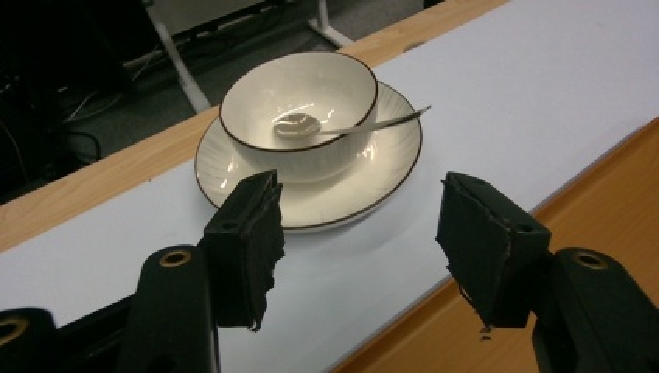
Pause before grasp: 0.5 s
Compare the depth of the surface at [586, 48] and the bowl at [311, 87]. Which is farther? Probably the surface at [586, 48].
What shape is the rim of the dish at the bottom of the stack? Round
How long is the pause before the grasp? 0.5 s
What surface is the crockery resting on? It is resting on a white sheet or strip laid over a wooden surface.
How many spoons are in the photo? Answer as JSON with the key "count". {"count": 1}
